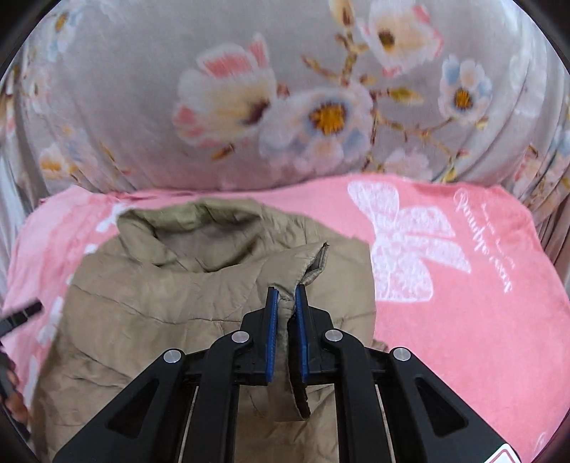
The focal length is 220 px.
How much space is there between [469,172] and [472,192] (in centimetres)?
5.4

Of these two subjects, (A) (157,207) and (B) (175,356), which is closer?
(B) (175,356)

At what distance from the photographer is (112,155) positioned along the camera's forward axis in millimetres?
361

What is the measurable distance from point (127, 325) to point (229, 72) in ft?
1.221

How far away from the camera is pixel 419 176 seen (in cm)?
43.2

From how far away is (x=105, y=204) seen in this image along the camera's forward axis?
17.04 inches

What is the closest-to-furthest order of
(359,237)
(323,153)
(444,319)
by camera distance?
(444,319), (359,237), (323,153)

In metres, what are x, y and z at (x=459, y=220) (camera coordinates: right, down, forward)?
(0.381, -0.041, 0.376)

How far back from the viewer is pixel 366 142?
15.65 inches

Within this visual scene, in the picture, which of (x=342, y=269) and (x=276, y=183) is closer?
(x=342, y=269)

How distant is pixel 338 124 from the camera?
13.80 inches

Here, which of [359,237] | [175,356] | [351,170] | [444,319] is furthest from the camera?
[351,170]

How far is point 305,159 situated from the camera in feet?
1.342

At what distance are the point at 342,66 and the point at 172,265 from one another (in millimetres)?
400

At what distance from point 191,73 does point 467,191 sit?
2.044 ft

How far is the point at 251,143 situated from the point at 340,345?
36.2 centimetres

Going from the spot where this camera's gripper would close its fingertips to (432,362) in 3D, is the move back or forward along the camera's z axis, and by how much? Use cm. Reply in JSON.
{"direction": "forward", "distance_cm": 5.9}

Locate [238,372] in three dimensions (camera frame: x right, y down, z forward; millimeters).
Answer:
(-16, 44, 63)

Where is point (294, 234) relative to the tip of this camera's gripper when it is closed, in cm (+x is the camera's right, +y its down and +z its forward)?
(1.0, -4.3, 16.4)

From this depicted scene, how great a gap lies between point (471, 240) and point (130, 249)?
2.018 ft

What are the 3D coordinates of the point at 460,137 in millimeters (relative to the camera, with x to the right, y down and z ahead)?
(383, -224, 334)

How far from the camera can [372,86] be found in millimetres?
292

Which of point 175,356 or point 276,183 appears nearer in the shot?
point 175,356

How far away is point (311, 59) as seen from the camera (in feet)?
0.809

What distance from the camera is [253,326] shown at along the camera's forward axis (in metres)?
0.088

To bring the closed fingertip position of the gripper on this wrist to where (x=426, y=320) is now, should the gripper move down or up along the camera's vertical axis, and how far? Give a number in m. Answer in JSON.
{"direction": "down", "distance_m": 0.068}

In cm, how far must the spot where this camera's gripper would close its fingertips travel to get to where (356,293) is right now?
12.1
